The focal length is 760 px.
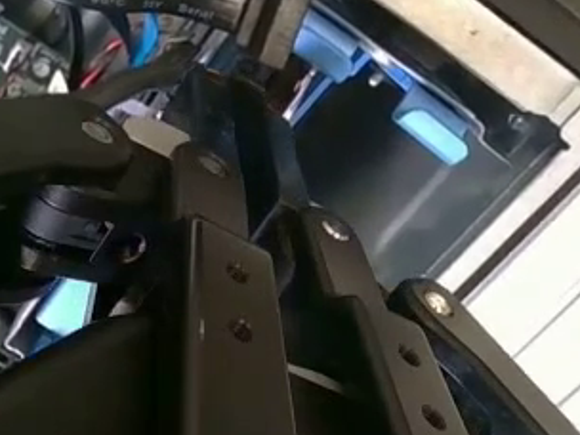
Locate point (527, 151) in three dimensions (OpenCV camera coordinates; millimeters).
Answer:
(49, -14, 162)

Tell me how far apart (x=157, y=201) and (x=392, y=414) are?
0.149 ft

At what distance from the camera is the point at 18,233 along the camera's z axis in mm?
102

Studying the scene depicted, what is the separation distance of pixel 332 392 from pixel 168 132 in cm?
5.5

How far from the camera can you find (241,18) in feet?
0.414

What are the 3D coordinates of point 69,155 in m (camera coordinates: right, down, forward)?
(-0.030, -0.008, 0.100)

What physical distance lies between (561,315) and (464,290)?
22.4 centimetres

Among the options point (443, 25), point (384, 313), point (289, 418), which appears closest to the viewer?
point (289, 418)

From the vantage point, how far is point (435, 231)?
7.15 inches

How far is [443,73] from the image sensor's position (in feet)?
0.512

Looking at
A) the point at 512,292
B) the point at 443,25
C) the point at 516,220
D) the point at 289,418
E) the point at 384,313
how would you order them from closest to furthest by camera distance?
the point at 289,418, the point at 384,313, the point at 443,25, the point at 516,220, the point at 512,292

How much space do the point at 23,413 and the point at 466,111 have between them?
118 mm

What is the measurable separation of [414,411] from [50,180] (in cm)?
5.3

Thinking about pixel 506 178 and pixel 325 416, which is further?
pixel 506 178

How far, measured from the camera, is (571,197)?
0.340 metres

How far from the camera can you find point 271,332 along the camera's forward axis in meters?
0.088

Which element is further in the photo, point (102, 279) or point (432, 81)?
point (432, 81)

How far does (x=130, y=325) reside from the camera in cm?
8.8

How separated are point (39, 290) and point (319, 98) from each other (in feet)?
0.358

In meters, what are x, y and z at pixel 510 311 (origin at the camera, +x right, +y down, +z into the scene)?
(0.102, 0.043, 0.372)

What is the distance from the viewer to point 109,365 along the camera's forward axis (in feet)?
0.267

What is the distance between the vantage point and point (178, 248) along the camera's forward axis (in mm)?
95

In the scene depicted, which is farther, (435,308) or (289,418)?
(435,308)
